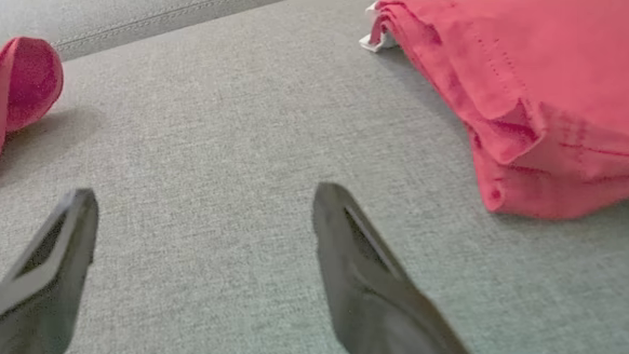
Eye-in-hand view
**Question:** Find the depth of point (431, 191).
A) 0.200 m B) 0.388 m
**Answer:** A) 0.200 m

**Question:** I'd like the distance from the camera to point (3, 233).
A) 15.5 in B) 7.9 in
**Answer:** B) 7.9 in

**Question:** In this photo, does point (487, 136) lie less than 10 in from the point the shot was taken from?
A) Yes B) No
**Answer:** A) Yes

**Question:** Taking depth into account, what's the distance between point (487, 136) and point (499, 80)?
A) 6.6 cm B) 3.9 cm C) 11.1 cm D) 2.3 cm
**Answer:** D) 2.3 cm

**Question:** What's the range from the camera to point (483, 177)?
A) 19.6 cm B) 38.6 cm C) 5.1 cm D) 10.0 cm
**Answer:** A) 19.6 cm

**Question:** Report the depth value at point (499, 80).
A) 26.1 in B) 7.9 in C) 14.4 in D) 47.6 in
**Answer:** B) 7.9 in

